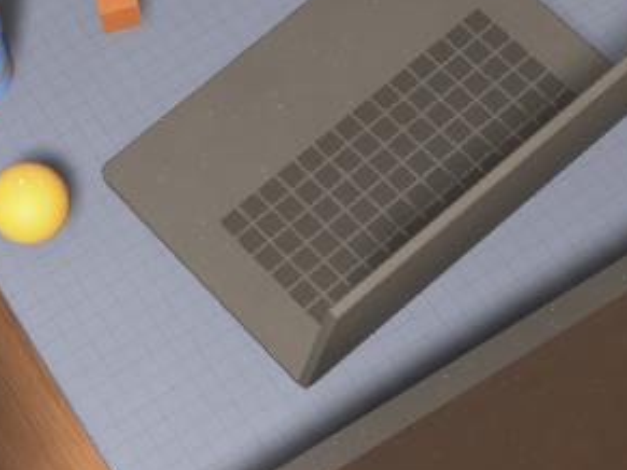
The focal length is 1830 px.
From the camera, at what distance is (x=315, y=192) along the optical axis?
1358mm

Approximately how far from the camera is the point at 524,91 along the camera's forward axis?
1.390 metres

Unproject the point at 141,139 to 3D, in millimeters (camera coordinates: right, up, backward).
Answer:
(-130, 73, -1379)

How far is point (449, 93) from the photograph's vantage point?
138.9cm

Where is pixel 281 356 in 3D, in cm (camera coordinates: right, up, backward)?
(-2.3, -8.7, -130.9)

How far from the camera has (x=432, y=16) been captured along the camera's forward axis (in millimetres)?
1417

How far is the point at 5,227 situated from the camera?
4.339 feet

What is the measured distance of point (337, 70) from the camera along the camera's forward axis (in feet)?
4.593

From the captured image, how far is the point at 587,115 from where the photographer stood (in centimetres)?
119.8

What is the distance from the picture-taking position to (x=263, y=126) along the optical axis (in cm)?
138.2

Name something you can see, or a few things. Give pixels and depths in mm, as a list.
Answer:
- cube (117, 3): 1405 mm
- laptop (378, 139): 1376 mm
